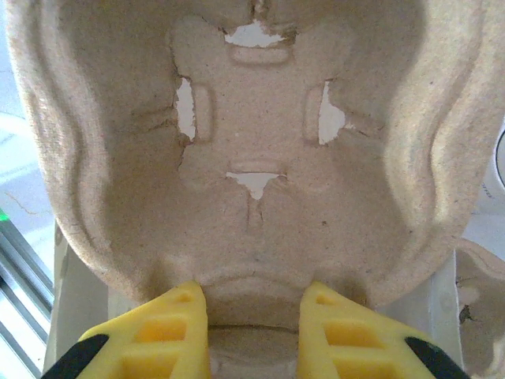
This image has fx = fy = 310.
[INFO] depth at the brown pulp cup carrier @ x=252, y=143: 107 millimetres
[INFO] farther object (the spot at x=224, y=166 | the spot at x=268, y=270): the spot at x=224, y=166
[INFO] estimated depth of the spot at x=13, y=285: 349 millimetres
[INFO] distance the spot at x=268, y=270 to the spot at x=405, y=293: 38 millimetres
[INFO] d_depth(the spot at x=238, y=117, the spot at x=295, y=360): 20 millimetres
[INFO] distance from camera to the spot at x=280, y=316: 88 millimetres
